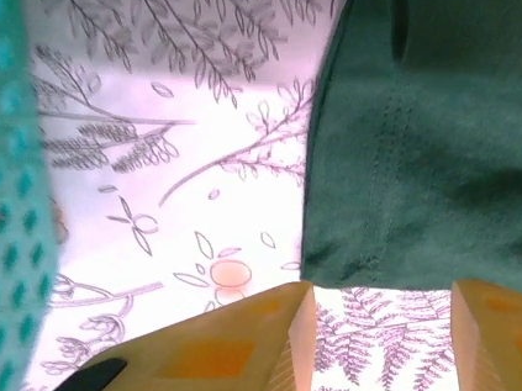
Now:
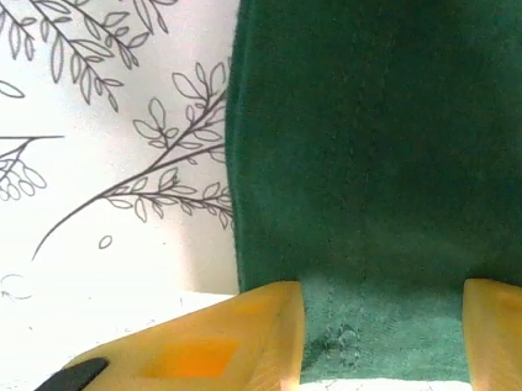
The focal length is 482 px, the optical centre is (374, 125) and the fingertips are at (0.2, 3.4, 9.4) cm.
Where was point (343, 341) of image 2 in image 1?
[371, 265]
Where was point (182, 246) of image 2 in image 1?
[268, 198]
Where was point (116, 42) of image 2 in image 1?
[242, 64]
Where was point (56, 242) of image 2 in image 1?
[178, 193]
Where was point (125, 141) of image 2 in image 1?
[238, 127]
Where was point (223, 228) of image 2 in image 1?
[298, 187]
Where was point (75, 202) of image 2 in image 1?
[197, 167]
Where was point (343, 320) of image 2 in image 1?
[372, 253]
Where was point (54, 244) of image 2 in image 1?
[177, 195]
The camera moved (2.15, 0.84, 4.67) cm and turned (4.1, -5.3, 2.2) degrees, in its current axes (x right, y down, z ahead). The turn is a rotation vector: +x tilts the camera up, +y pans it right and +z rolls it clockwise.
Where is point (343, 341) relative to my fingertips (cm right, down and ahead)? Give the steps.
Match in image 1: (371, 265)
Lens distortion: small
Corrected for the turn = (371, 265) rotated by (-4.1, 5.3, -2.2) degrees = (422, 303)
Shift in x = 422 - 343 = 79 px
Pixels from centre = 422 - 374 = 48 px
Depth = (focal length * move right - pixels from centre * move ahead) / shift = (482 * 2.15 - 48 * 4.67) / 79 = (1036.3 - 224.16) / 79 = 812.14 / 79 = 10.3 cm
Right of the camera = (x - centre x) * depth / focal length = (343 - 374) * 10.3 / 482 = -0.7 cm
Down from the camera = (y - centre y) * depth / focal length = (341 - 125) * 10.3 / 482 = 4.6 cm
From the fingertips = (right, down, depth) - fingertips = (-0.7, 4.6, 10.3) - (0.2, 3.4, 9.4) = (-0.9, 1.2, 0.9) cm
Between the fingers? maybe
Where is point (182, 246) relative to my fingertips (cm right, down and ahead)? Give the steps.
Match in image 1: (268, 198)
Lens distortion: small
Corrected for the turn = (268, 198) rotated by (-4.1, 5.3, -2.2) degrees = (316, 235)
Shift in x = 316 - 182 = 134 px
Pixels from centre = 316 - 374 = -58 px
Depth = (focal length * move right - pixels from centre * move ahead) / shift = (482 * 2.15 - (-58) * 4.67) / 134 = (1036.3 - (-270.86)) / 134 = 1307.16 / 134 = 9.8 cm
Right of the camera = (x - centre x) * depth / focal length = (182 - 374) * 9.8 / 482 = -3.9 cm
Down from the camera = (y - centre y) * depth / focal length = (246 - 125) * 9.8 / 482 = 2.5 cm
From the fingertips = (right, down, depth) - fingertips = (-3.9, 2.5, 9.8) - (0.2, 3.4, 9.4) = (-4.1, -0.9, 0.4) cm
Between the fingers? maybe
